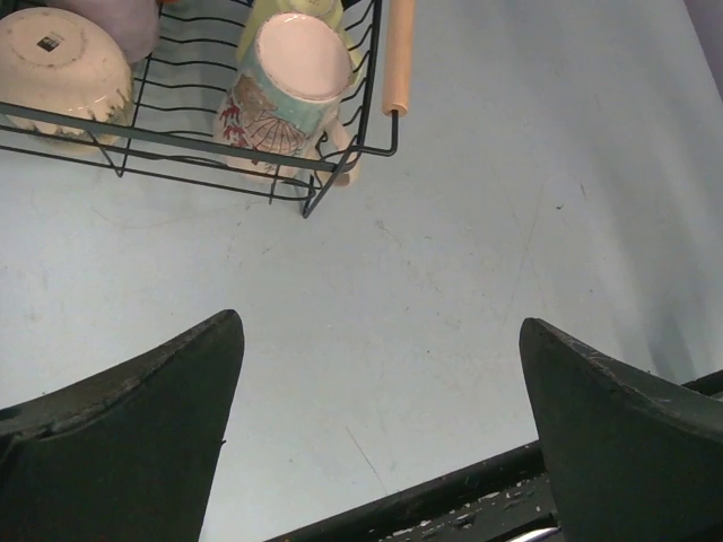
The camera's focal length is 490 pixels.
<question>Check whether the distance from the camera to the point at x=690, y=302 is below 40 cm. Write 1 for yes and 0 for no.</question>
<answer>0</answer>
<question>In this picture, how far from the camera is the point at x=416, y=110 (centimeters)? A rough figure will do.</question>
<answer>Around 57 cm.</answer>
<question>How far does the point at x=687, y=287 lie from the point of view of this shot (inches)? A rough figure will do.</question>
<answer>Around 24 in.</answer>
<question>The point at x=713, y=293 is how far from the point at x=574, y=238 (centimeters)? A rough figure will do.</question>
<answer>Around 23 cm.</answer>
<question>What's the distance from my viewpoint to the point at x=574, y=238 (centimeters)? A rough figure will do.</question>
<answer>Around 59 cm.</answer>
